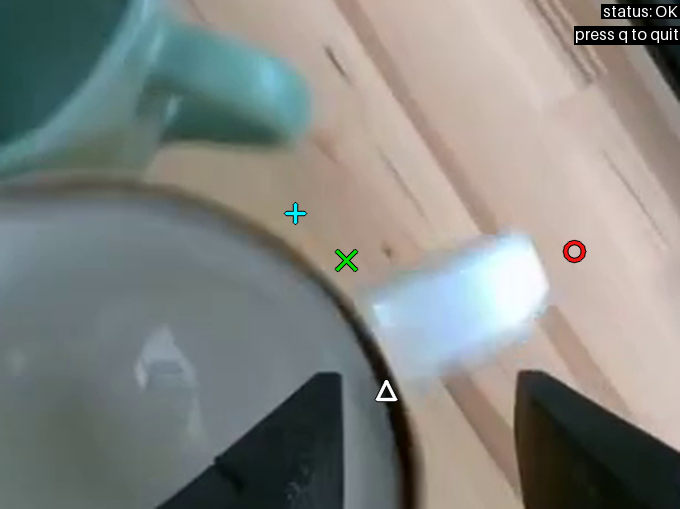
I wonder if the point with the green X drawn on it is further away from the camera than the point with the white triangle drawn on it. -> yep
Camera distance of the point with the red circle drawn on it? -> 274 millimetres
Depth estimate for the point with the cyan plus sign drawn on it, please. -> 264 millimetres
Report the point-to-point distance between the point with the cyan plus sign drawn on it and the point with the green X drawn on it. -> 25 millimetres
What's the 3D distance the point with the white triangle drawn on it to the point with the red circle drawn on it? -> 189 millimetres
